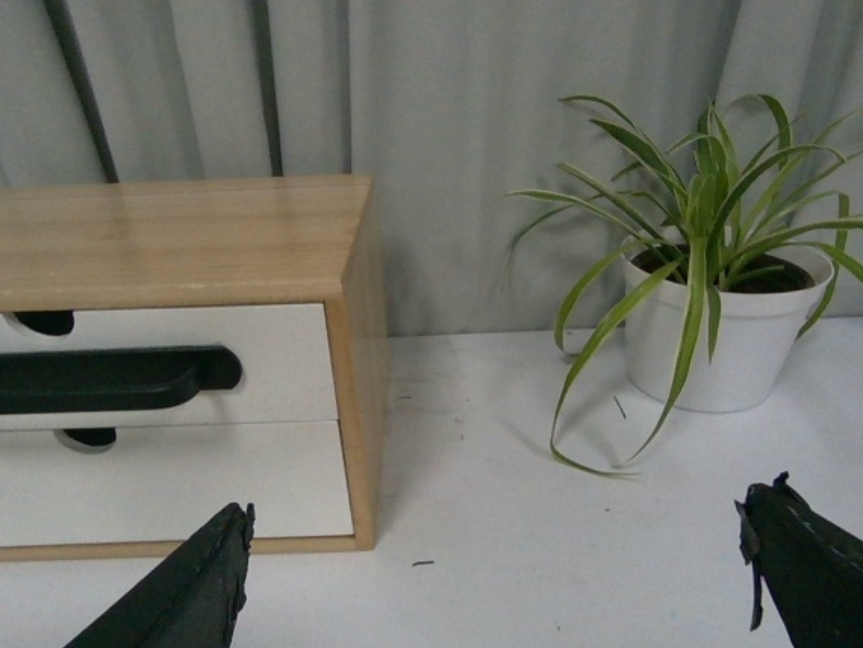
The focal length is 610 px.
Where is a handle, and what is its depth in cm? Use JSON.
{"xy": [123, 379], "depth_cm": 33.3}
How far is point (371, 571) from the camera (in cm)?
42.1
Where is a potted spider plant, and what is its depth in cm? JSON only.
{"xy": [715, 318], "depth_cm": 45.1}
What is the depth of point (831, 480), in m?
0.48
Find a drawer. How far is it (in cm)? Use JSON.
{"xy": [15, 488], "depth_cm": 40.0}
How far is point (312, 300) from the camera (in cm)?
32.8
